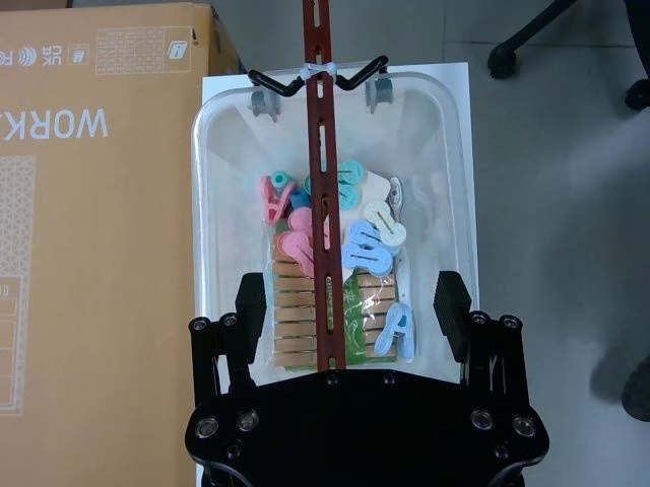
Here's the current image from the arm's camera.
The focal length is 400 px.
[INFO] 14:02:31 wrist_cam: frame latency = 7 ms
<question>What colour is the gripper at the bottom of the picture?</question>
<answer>The gripper is black.</answer>
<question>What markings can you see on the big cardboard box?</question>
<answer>It has white printing, including upside-down lettering that reads "WORK", along with symbols and grid-like patterns.</answer>
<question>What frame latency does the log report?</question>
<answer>7 ms</answer>
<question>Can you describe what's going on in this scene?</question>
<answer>A gripper is positioned over a translucent plastic bin holding colourful clips and a pack of wooden pieces, with a long slotted bar running over the bin. A large cardboard box sits to the left, and parts of wheeled furniture show on the grey floor to the right.</answer>
<question>Which of the two, the spot at <533, 184> or the basket at <200, 232>, is further from the camera? Answer in a sentence.</question>
<answer>As for the spot at <533, 184> and the basket at <200, 232>, the farther away is the spot at <533, 184>.</answer>
